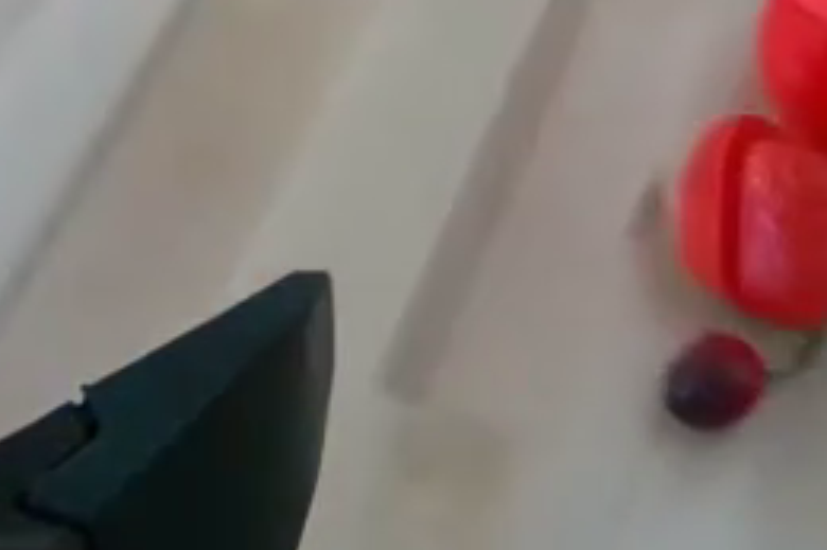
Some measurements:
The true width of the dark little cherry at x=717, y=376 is 2.3 cm.
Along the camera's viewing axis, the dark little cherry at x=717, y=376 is 23.4 cm out.
